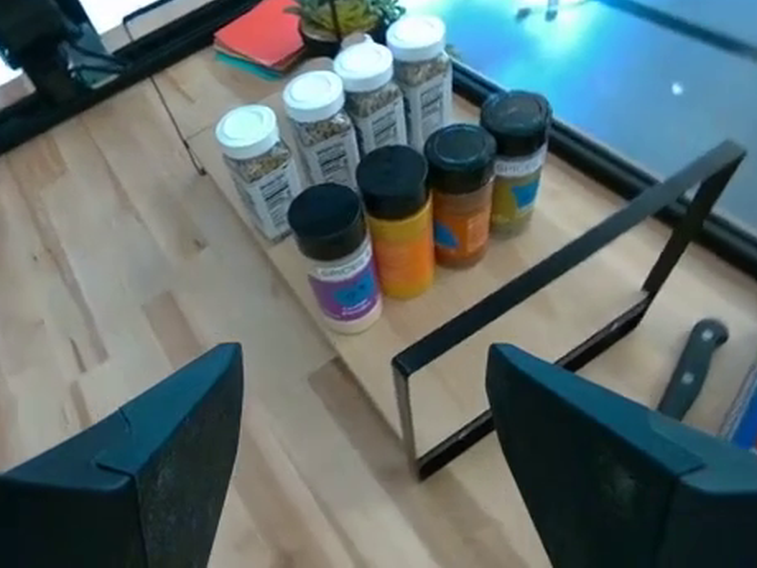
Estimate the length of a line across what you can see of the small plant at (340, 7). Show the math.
Real size ≈ 13.0 cm
Endpoints: (292, 7), (402, 7)
Size in pixels = 402 − 292 = 110 px
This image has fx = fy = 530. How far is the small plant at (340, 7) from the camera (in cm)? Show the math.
Depth = focal length × real size / size in pixels = 530 × 13.0 / 110 = 62.6 cm
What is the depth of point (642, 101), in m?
1.650
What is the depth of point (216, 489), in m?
0.088
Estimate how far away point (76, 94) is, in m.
0.714
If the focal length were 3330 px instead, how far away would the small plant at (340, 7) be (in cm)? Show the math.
Depth = focal length × real size / size in pixels = 3330 × 13.0 / 110 = 393.5 cm
